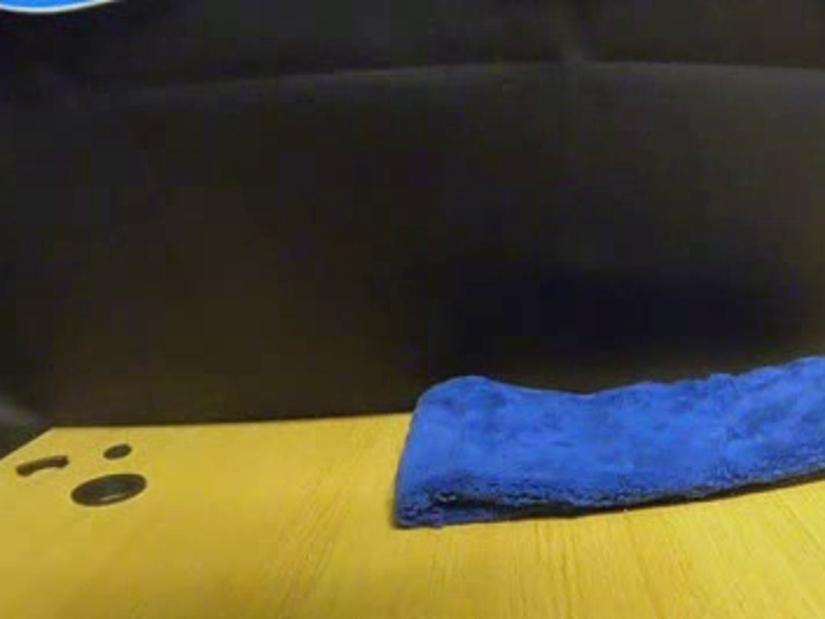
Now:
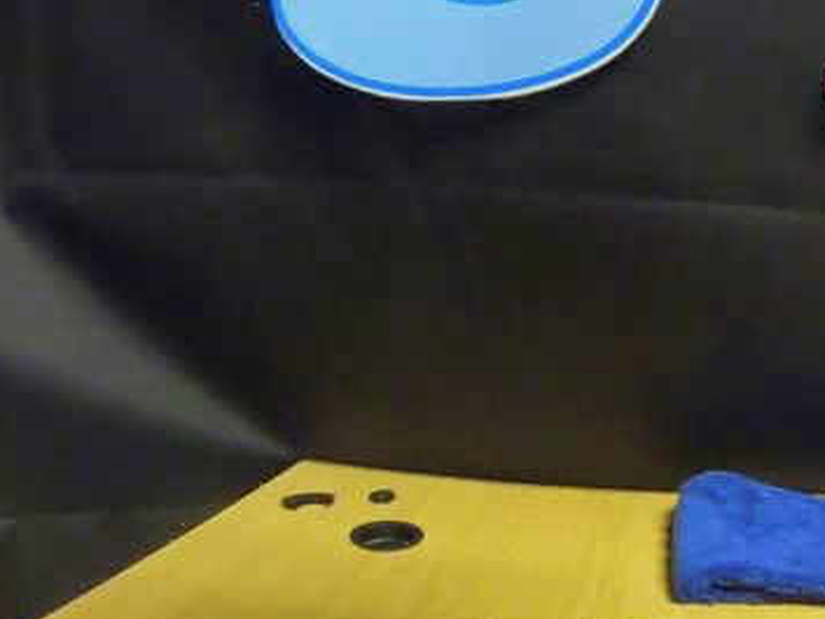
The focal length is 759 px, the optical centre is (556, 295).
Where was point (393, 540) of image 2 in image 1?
[116, 494]
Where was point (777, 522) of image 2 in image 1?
[522, 425]
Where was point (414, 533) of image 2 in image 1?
[137, 484]
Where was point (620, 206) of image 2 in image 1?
[287, 92]
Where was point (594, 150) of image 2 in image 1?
[252, 35]
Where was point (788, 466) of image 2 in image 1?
[537, 365]
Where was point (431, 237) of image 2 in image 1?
[105, 157]
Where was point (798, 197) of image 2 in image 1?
[481, 55]
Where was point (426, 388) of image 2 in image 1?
[137, 328]
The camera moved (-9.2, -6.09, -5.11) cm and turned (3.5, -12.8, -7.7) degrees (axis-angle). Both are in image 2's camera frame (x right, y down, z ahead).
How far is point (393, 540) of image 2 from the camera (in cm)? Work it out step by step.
Same point in image 1: (116, 494)
Lens distortion: too large to triangulate
Depth by eye ≈ 52.3 cm
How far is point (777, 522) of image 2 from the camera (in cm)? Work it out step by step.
Same point in image 1: (522, 425)
Lens distortion: too large to triangulate
Depth by eye ≈ 52.4 cm
